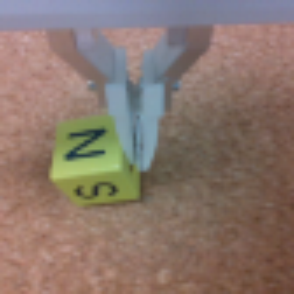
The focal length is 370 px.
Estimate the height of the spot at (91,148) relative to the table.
0.040 m
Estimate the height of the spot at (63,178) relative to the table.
0.037 m
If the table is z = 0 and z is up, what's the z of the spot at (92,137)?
0.040 m
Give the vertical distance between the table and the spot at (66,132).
0.038 m
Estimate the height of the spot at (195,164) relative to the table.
0.000 m
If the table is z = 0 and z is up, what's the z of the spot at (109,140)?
0.041 m
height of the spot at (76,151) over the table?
0.039 m
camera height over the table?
0.181 m
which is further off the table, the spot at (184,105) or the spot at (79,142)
the spot at (79,142)
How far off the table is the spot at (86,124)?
0.040 m
